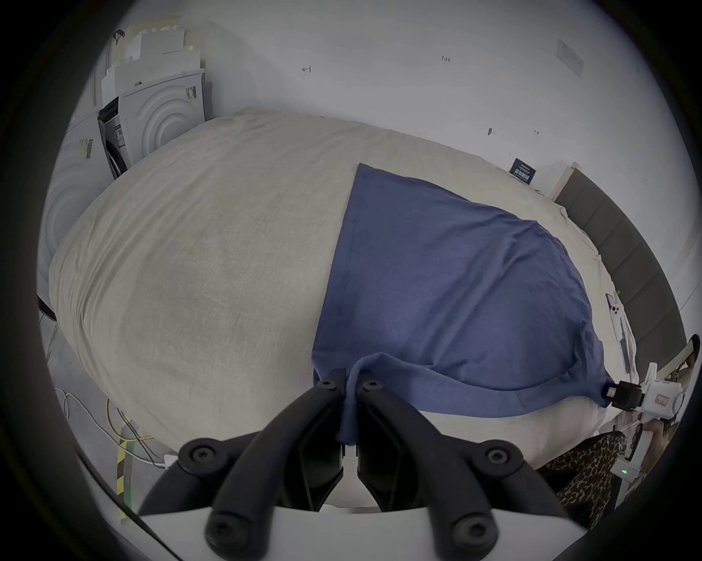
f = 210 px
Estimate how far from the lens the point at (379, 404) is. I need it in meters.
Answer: ~0.074 m
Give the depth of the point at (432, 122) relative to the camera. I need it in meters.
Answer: ~0.793 m
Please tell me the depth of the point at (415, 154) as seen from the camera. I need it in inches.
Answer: ~22.0 in
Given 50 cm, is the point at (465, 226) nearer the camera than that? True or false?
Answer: True
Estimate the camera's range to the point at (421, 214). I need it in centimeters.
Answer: ~33.3 cm
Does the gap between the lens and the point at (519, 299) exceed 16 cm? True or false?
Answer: True
